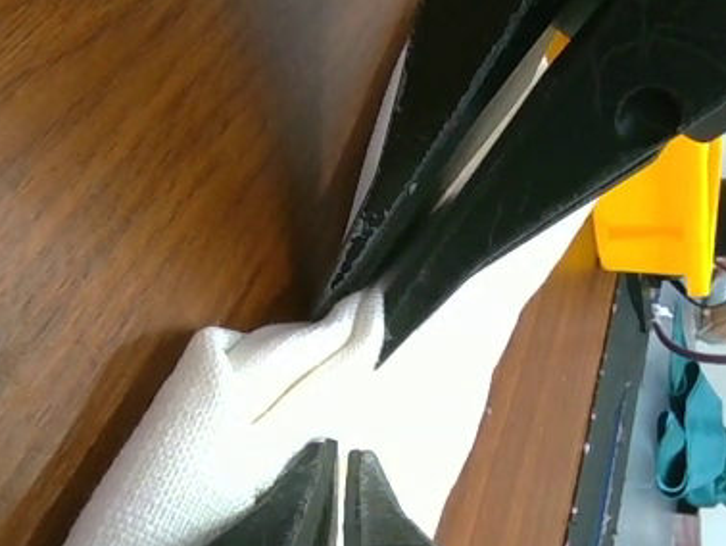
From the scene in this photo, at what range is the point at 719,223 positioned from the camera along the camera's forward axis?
57.2 cm

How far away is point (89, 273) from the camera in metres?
0.108

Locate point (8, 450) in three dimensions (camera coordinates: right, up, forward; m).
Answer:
(-0.046, -0.023, 0.096)

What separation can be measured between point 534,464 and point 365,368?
20.9 cm

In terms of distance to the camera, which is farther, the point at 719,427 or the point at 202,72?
the point at 719,427

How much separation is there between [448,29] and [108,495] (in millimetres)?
81

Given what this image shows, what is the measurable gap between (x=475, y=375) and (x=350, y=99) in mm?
78

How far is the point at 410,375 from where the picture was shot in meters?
0.169

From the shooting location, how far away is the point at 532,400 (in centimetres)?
32.2

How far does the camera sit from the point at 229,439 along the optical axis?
0.112 meters

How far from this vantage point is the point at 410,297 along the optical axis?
13.8 cm

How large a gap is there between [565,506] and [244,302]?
303mm

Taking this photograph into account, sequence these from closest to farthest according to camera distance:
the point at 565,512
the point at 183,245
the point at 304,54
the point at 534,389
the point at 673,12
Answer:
the point at 673,12 < the point at 183,245 < the point at 304,54 < the point at 534,389 < the point at 565,512

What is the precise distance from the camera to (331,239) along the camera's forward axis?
16.8 centimetres

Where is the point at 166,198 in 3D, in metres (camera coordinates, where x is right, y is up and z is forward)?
(-0.031, 0.012, 0.122)

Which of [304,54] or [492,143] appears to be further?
[304,54]

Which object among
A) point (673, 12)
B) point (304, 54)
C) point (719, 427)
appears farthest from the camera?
point (719, 427)

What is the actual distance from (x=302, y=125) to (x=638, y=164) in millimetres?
76

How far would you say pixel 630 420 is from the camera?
54.6 cm

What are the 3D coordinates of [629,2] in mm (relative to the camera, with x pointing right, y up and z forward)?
(31, 32, 90)

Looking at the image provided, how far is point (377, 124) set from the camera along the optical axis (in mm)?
183

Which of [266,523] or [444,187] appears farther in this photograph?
[444,187]

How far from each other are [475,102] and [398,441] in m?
0.082
